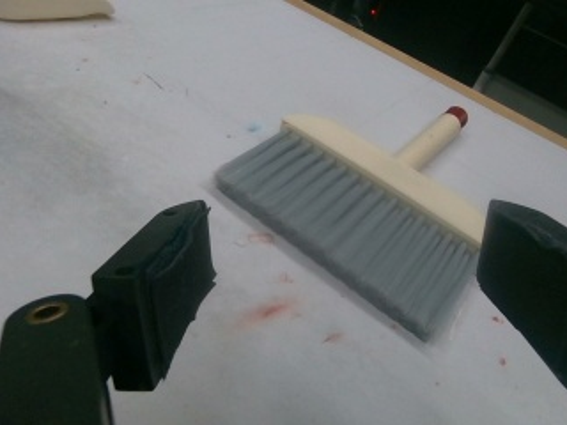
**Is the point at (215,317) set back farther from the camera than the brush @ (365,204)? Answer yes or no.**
no

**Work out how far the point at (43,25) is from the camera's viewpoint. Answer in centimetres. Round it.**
Somewhere near 32 centimetres.

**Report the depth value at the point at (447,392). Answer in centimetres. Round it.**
The depth is 17 centimetres.

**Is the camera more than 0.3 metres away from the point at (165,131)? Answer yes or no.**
no

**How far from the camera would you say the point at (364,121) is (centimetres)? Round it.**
It's 33 centimetres away.

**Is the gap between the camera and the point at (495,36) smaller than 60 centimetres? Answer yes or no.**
no

